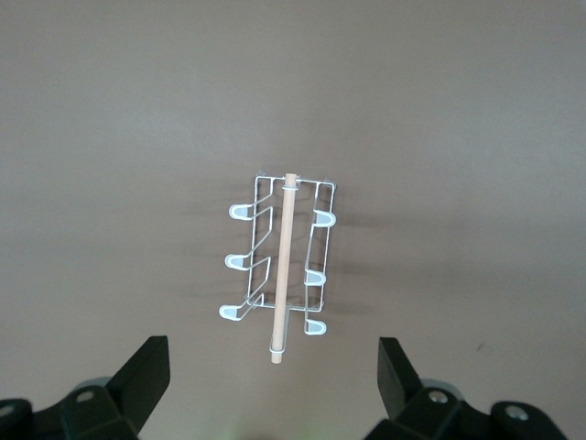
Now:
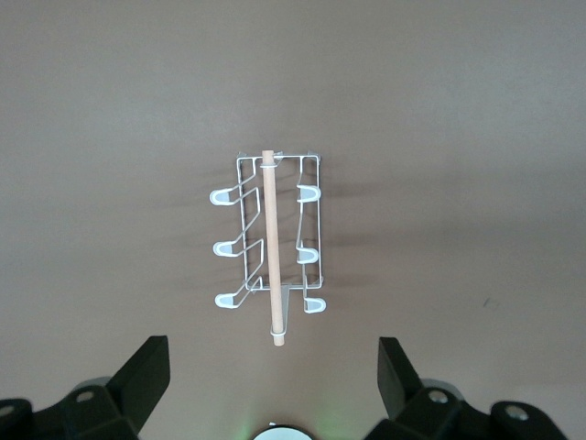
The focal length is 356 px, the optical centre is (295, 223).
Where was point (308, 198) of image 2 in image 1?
[322, 223]
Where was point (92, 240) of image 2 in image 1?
[104, 237]
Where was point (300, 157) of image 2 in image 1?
[317, 183]
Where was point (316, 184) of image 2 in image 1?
[329, 211]
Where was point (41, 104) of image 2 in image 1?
[78, 102]
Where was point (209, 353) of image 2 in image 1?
[201, 363]
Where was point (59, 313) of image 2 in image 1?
[59, 304]
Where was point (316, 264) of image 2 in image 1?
[319, 288]
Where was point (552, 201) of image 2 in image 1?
[553, 255]
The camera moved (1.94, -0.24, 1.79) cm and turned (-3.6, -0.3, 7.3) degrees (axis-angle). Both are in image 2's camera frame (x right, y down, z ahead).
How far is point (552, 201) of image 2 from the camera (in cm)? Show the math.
Match in image 1: (553, 255)
Lens distortion: small
With the camera's turn undone = (553, 255) rotated by (3.6, 0.3, -7.3) degrees = (556, 199)
Parallax in x = 556 − 552 = 4 px, too small to triangulate
Estimated depth ≈ 59.0 cm
